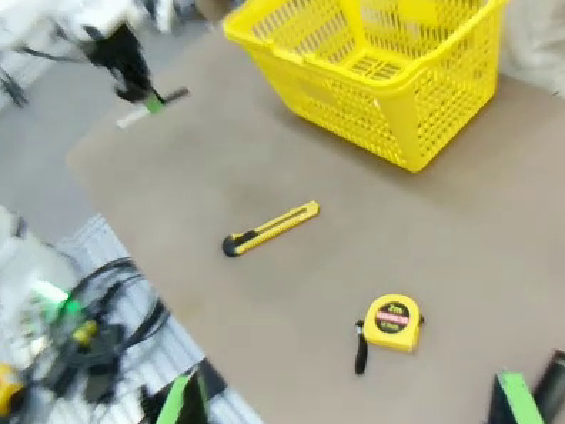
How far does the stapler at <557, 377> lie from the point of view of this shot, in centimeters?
Roughly 41 cm from the viewpoint.
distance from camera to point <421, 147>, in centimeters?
Around 62 cm.
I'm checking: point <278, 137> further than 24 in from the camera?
yes
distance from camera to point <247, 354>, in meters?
Around 0.60 m.
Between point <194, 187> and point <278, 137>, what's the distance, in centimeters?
16 cm or so.
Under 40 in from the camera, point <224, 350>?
yes
